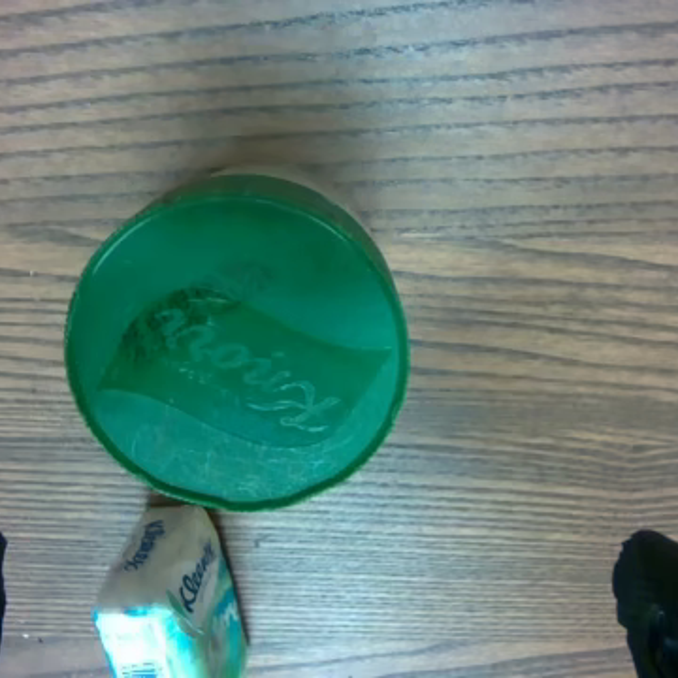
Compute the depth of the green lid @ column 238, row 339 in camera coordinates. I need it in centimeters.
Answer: Around 11.3 centimeters.
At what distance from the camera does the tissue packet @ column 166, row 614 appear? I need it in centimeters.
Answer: Estimated at 17.4 centimeters.
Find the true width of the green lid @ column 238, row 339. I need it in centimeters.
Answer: Close to 6.3 centimeters.
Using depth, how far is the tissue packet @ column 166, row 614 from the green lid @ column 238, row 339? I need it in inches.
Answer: About 4.1 inches.
